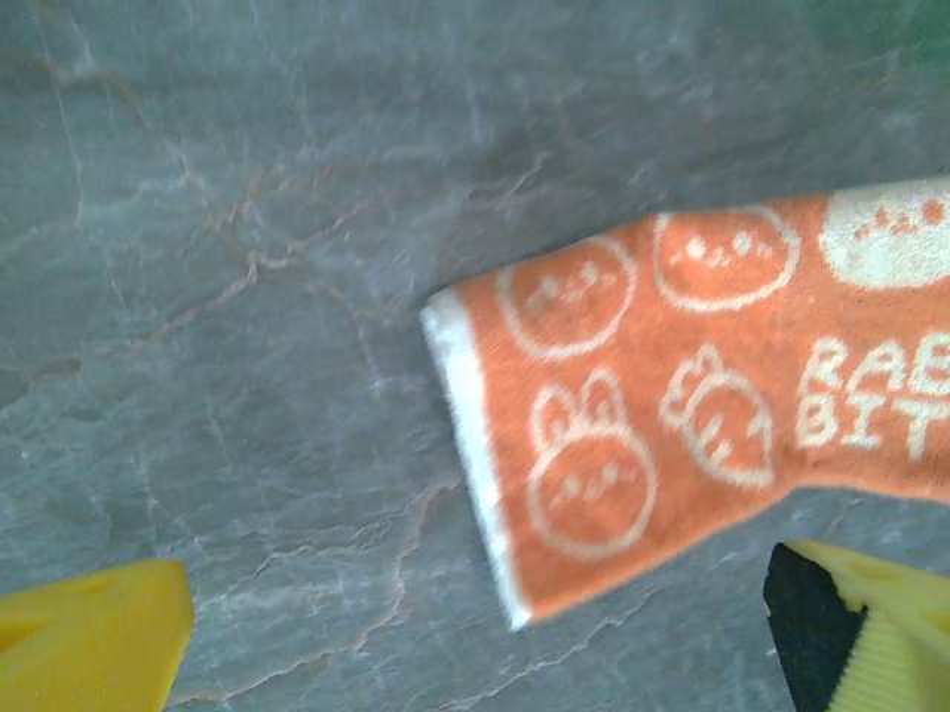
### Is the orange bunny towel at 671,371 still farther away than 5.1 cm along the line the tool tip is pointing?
yes

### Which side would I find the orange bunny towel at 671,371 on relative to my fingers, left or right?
The orange bunny towel at 671,371? right.

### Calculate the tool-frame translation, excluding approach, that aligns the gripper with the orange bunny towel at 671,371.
Go 7.2 cm right and 2.6 cm down.

